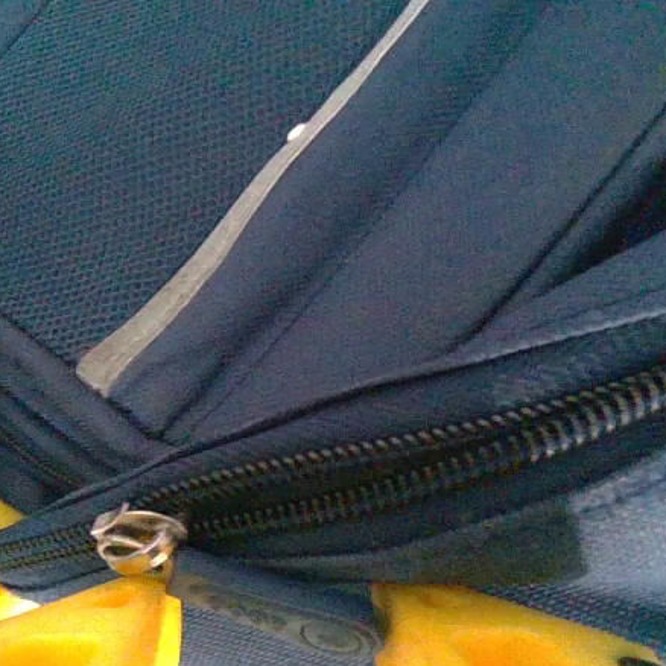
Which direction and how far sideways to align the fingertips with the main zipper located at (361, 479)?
Right 0.4 in.
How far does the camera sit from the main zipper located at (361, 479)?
3.0 in.
